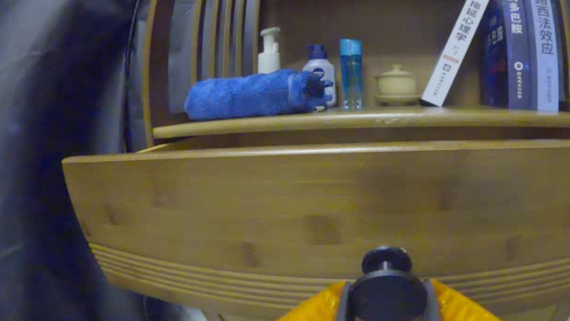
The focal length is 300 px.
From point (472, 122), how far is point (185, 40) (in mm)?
729

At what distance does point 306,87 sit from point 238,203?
23.5 centimetres

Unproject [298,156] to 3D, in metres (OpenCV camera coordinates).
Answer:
(0.007, -0.002, 0.162)

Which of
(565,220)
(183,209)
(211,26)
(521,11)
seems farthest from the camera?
(211,26)

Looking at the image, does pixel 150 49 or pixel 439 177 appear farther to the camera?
pixel 150 49

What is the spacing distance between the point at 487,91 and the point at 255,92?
1.338 ft

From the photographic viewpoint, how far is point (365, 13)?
0.576 meters

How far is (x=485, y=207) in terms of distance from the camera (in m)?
0.137

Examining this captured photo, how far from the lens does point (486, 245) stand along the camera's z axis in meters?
0.141

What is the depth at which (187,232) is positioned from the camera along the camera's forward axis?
0.651ft

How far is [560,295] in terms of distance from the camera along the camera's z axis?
124 mm

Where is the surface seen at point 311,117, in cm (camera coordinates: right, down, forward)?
(2.5, -4.7, 29.1)

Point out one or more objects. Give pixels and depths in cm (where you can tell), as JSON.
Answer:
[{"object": "small lidded teapot", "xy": [397, 85], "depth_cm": 48.3}, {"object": "clear blue bottle", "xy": [351, 73]}, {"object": "white pump bottle", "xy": [269, 51], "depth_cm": 57.1}, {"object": "rolled blue towel", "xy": [249, 95], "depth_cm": 36.7}]

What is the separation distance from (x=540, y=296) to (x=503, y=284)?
3.7 centimetres

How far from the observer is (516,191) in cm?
13.0

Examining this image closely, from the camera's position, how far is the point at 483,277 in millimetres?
143

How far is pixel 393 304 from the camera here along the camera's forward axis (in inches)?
4.83

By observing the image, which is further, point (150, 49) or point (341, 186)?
point (150, 49)
